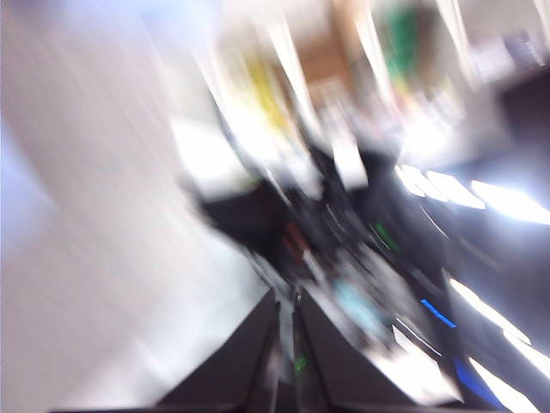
> So how far away from us is the spot at pixel x=6, y=336 in this picture, in centimetres?
From the viewpoint of this photo, the spot at pixel x=6, y=336 is 34.3 cm away.
> Which is nearer to us in this shot, the spot at pixel x=130, y=188 or the spot at pixel x=93, y=231?
Between the spot at pixel x=130, y=188 and the spot at pixel x=93, y=231, the one more in the foreground is the spot at pixel x=93, y=231.
> Tell me if the spot at pixel x=64, y=324 is beyond 18 cm from the camera.
yep
> Distance from camera: which is greater, the spot at pixel x=329, y=362 or the spot at pixel x=103, y=219?
Depth comparison of the spot at pixel x=329, y=362 and the spot at pixel x=103, y=219: the farther is the spot at pixel x=103, y=219.
